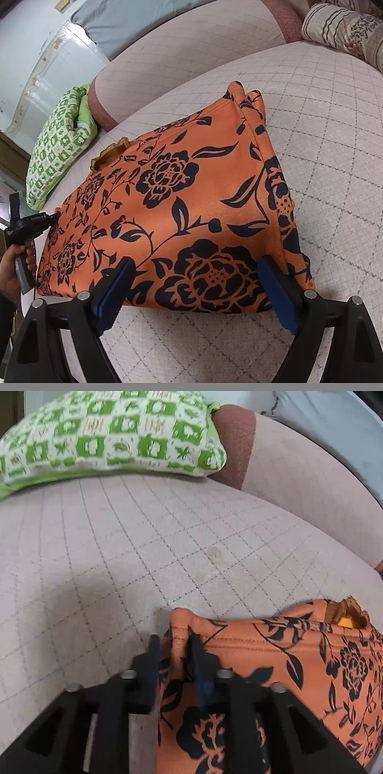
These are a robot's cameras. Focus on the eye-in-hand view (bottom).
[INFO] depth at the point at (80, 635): 12 centimeters
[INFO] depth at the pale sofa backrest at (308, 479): 32 centimeters
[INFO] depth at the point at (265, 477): 34 centimeters
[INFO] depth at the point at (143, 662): 9 centimeters
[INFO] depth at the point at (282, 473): 32 centimeters
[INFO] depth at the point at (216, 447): 25 centimeters
